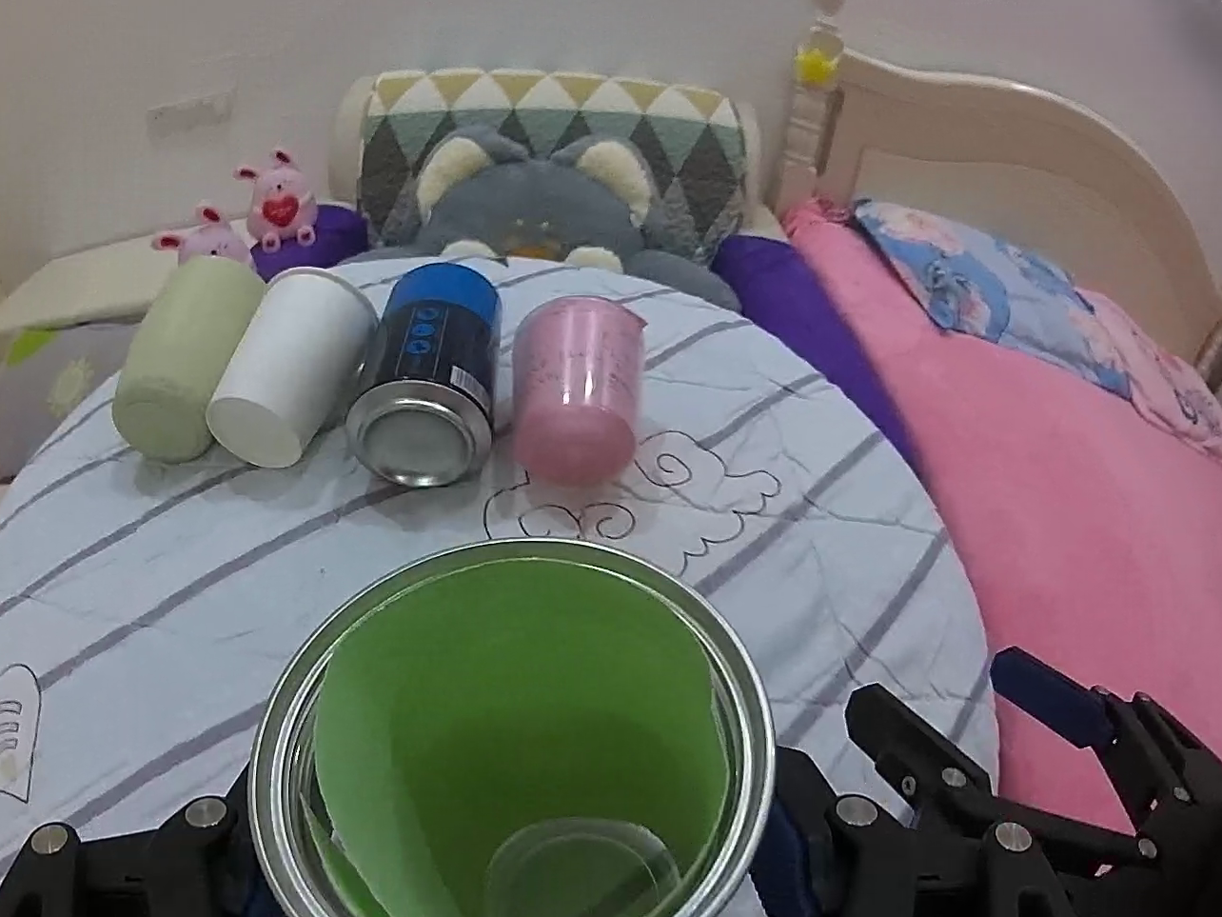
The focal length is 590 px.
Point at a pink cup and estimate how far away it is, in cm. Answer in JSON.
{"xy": [579, 354], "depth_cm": 23.8}
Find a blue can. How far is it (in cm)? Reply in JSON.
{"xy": [421, 414], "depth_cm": 22.9}
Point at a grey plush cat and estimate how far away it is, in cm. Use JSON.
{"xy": [584, 204], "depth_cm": 75.1}
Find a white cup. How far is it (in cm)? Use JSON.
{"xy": [304, 342], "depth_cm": 25.1}
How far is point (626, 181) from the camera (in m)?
0.754
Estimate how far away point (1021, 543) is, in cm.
44.7
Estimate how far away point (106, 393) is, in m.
0.315
